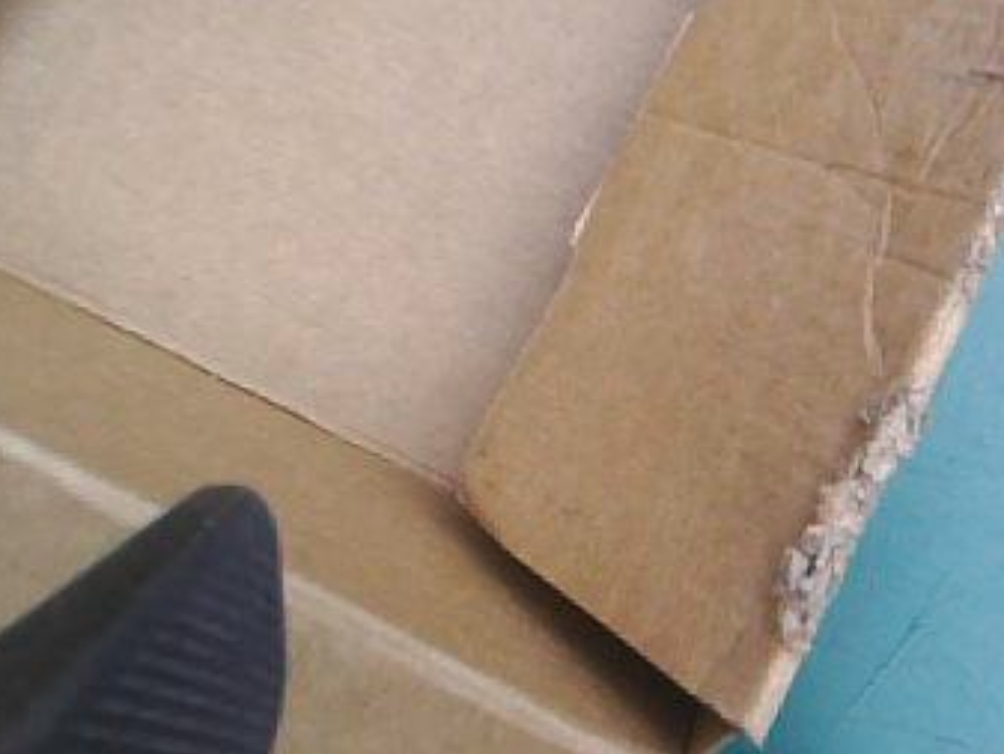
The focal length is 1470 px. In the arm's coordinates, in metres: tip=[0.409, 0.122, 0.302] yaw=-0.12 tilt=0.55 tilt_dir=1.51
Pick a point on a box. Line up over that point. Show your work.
Box: pixel (481, 123)
Going straight down, the gripper lands at: (723, 525)
Error right in the image ≈ -0.058 m
Error up in the image ≈ 0.091 m
Image right, in the arm's axes = (cos(yaw), sin(yaw)) = (cos(-0.12), sin(-0.12)) = (0.993, -0.120)
Image up, in the arm's axes = (-sin(yaw), cos(yaw)) = (0.120, 0.993)
Move = error right × image right + error up × image up = -0.058 × (0.993, -0.120) + 0.091 × (0.120, 0.993) = (-0.047, 0.097) m
Goal = tip + move = (0.409, 0.122) + (-0.047, 0.097) = (0.362, 0.219) m
Length of the move = √((-0.047)² + 0.097²) = 0.108 m
Lined up before the move (within 0.02 m)? 0.108 ≥ 0.02, so no
